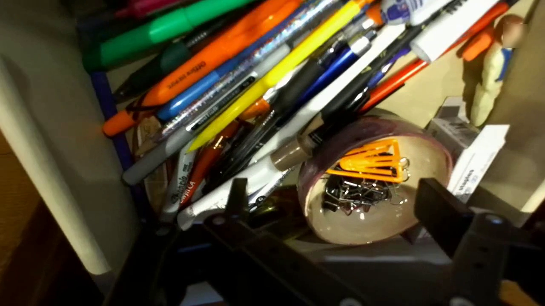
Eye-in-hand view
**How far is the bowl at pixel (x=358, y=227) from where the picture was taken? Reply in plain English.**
The bowl at pixel (x=358, y=227) is at a depth of 25.2 centimetres.

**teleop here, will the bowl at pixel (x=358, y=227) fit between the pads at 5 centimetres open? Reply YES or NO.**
NO

